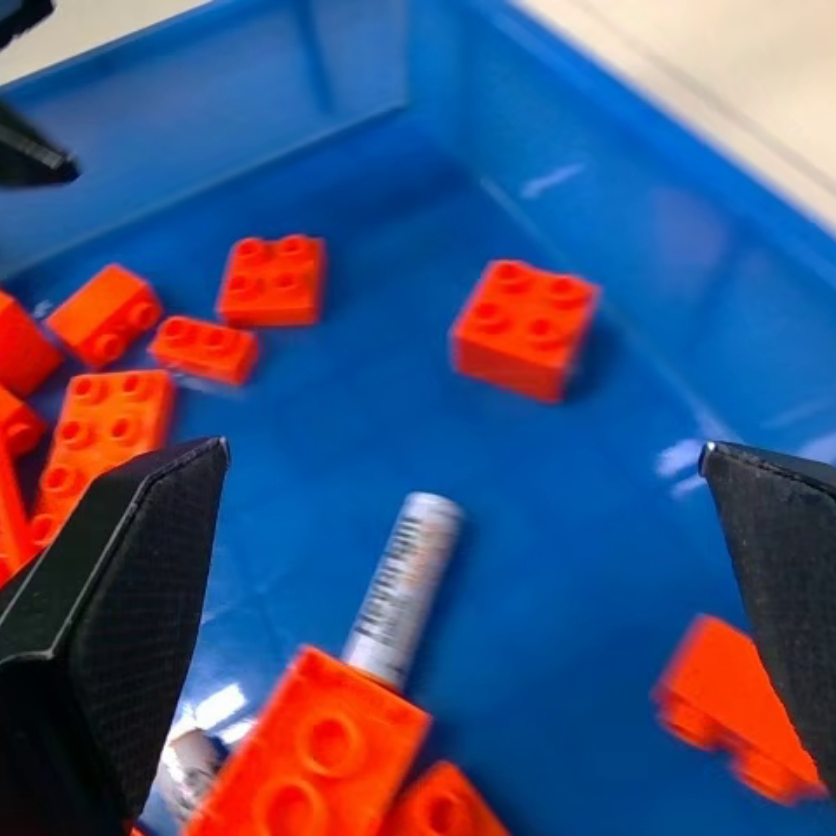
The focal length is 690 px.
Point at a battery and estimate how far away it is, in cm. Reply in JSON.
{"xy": [382, 643], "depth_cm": 16.1}
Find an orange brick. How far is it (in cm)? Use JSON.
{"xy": [518, 331], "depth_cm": 19.3}
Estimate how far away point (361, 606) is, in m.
0.18
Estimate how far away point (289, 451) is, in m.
0.20
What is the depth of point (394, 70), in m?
0.27
